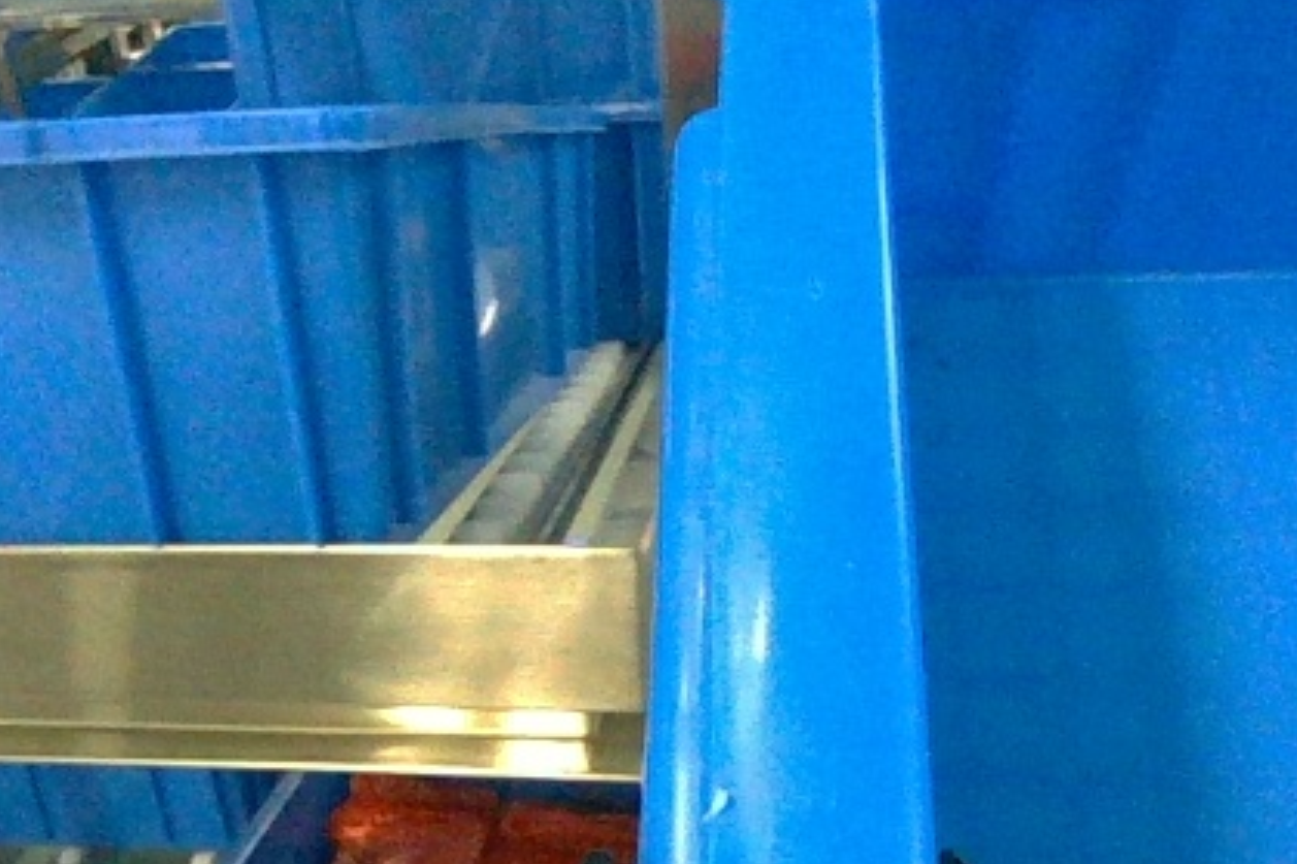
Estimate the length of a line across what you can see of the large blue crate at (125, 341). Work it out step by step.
Physical size ≈ 15.6 cm
Opposite edges: (124, 117), (127, 539)
Apparent size = √((127 - 124)² + (539 - 117)²) = 422 px
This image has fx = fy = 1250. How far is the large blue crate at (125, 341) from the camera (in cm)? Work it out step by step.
Depth = focal length × physical size / apparent size = 1250 × 15.6 / 422 = 46.2 cm
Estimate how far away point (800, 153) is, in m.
0.106
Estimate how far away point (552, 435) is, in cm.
63.1
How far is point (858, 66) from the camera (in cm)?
11.1
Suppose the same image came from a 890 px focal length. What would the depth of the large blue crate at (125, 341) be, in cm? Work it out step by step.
Depth = focal length × physical size / apparent size = 890 × 15.6 / 422 = 32.9 cm
